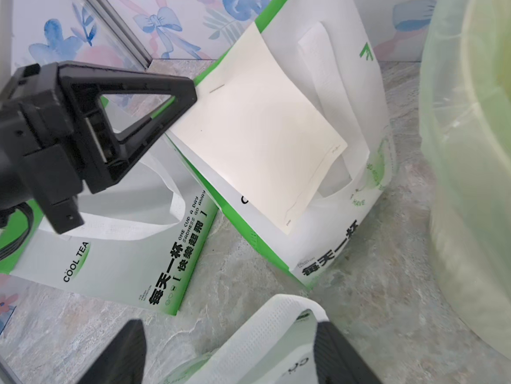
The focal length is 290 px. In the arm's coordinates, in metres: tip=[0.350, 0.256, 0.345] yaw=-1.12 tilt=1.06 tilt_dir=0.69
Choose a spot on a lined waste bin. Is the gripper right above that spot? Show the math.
Lined waste bin: pixel (470, 179)
Spot straight below the gripper: (343, 355)
Error right in the picture ≈ 0.094 m
Error up in the picture ≈ 0.060 m
Picture right, in the arm's axes = (cos(yaw), sin(yaw)) = (cos(-1.12), sin(-1.12)) = (0.436, -0.900)
Picture up, in the arm's axes = (-sin(yaw), cos(yaw)) = (0.900, 0.436)
Move = error right * picture right + error up * picture up = 0.094 * (0.436, -0.900) + 0.060 * (0.900, 0.436) = (0.095, -0.058) m
New position = tip + move = (0.350, 0.256) + (0.095, -0.058) = (0.445, 0.198) m
Length of the move = sqrt(0.095^2 + (-0.058)^2) = 0.111 m
Lined up (within 0.02 m)? 0.111 >= 0.02, so no
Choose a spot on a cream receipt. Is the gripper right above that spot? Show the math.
Cream receipt: pixel (256, 132)
Spot straight below the gripper: (343, 355)
Error right in the picture ≈ -0.016 m
Error up in the picture ≈ 0.135 m
Picture right, in the arm's axes = (cos(yaw), sin(yaw)) = (cos(-1.12), sin(-1.12)) = (0.436, -0.900)
Picture up, in the arm's axes = (-sin(yaw), cos(yaw)) = (0.900, 0.436)
Move = error right * picture right + error up * picture up = -0.016 * (0.436, -0.900) + 0.135 * (0.900, 0.436) = (0.115, 0.073) m
New position = tip + move = (0.350, 0.256) + (0.115, 0.073) = (0.465, 0.329) m
Length of the move = sqrt(0.115^2 + 0.073^2) = 0.136 m
Lined up (within 0.02 m)? 0.136 >= 0.02, so no
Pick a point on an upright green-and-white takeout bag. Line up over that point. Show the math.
Upright green-and-white takeout bag: pixel (346, 20)
Spot straight below the gripper: (343, 355)
Error right in the picture ≈ 0.067 m
Error up in the picture ≈ 0.220 m
Picture right, in the arm's axes = (cos(yaw), sin(yaw)) = (cos(-1.12), sin(-1.12)) = (0.436, -0.900)
Picture up, in the arm's axes = (-sin(yaw), cos(yaw)) = (0.900, 0.436)
Move = error right * picture right + error up * picture up = 0.067 * (0.436, -0.900) + 0.220 * (0.900, 0.436) = (0.227, 0.036) m
New position = tip + move = (0.350, 0.256) + (0.227, 0.036) = (0.577, 0.292) m
Length of the move = sqrt(0.227^2 + 0.036^2) = 0.230 m
Lined up before moving (within 0.02 m)? 0.230 >= 0.02, so no
